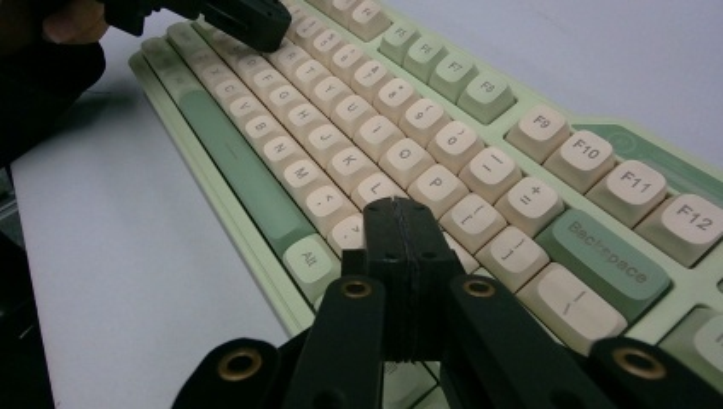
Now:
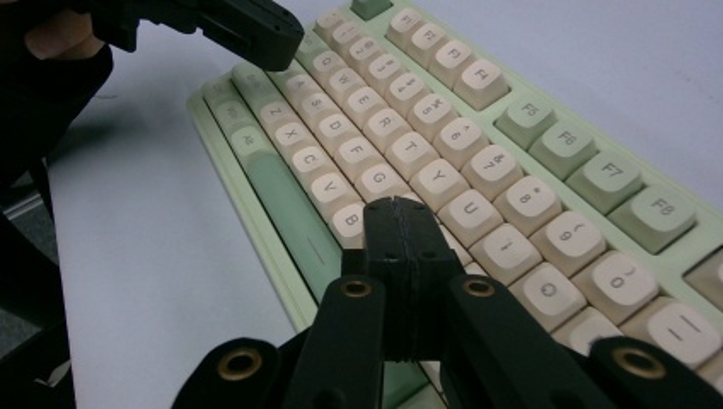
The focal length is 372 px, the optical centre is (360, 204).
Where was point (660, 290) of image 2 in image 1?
[486, 145]
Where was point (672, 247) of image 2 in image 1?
[499, 118]
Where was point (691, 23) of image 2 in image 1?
out of view
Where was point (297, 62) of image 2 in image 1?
hidden
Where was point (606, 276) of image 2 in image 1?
[444, 138]
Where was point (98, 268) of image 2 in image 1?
[52, 202]
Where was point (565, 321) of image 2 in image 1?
[415, 173]
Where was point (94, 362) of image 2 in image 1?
[51, 270]
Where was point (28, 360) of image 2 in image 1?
out of view
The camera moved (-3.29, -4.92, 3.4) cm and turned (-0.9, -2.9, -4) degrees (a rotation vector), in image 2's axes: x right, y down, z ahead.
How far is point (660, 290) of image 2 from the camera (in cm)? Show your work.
In image 1: (486, 145)
Lens distortion: small
With the camera's turn undone = (486, 145) rotated by (0.9, 2.9, 4) degrees = (512, 148)
Shift in x = 512 - 660 = -148 px
Pixels from centre = 512 - 360 = 152 px
Depth = (focal length × move right - pixels from centre × move ahead) / shift = (372 × (-3.29) - 152 × 3.4) / (-148) = (-1223.88 - 516.8) / (-148) = -1740.68 / (-148) = 11.8 cm
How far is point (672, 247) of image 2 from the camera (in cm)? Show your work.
In image 1: (499, 118)
Lens distortion: small
With the camera's turn undone = (499, 118) rotated by (0.9, 2.9, 4) degrees = (527, 121)
Shift in x = 527 - 672 = -145 px
Pixels from centre = 527 - 360 = 167 px
Depth = (focal length × move right - pixels from centre × move ahead) / shift = (372 × (-3.29) - 167 × 3.4) / (-145) = (-1223.88 - 567.8) / (-145) = -1791.68 / (-145) = 12.4 cm
